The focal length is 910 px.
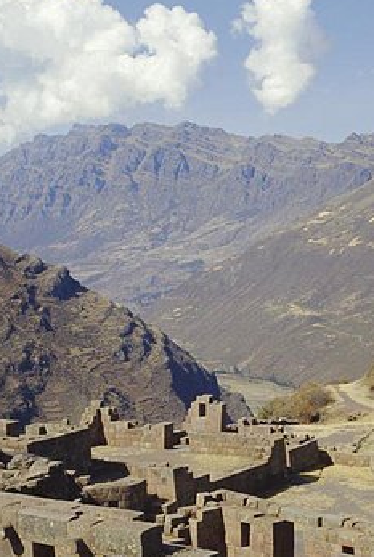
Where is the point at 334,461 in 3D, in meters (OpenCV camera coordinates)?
(6.43, 7.97, 39.33)

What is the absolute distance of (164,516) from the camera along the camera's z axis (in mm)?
23483

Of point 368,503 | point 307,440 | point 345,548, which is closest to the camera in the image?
point 345,548

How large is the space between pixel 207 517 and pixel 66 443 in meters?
14.3

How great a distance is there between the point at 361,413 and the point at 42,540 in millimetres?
52091

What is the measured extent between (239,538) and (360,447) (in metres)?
24.4

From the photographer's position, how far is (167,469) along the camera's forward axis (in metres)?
30.3

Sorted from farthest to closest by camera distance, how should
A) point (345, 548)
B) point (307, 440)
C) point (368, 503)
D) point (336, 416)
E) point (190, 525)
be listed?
point (336, 416)
point (307, 440)
point (368, 503)
point (190, 525)
point (345, 548)

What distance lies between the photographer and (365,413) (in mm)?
63382

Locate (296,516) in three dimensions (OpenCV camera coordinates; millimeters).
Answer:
(2496, 5430, 20564)

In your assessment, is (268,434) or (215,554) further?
(268,434)

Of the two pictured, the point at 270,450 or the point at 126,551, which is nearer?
the point at 126,551

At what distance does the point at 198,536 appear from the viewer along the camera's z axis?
22.3m

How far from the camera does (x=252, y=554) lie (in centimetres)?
2223

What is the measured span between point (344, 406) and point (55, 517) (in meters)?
57.1

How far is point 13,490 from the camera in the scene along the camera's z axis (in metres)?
18.9

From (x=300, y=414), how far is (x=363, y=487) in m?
35.8

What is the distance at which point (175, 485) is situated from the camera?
97.7ft

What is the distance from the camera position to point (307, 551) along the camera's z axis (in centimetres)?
1865

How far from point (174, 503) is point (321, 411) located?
4226 centimetres

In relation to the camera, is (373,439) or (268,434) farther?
(373,439)

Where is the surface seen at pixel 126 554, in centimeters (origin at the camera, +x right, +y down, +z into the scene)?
(-88, 398, 1292)

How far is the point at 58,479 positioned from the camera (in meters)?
20.4
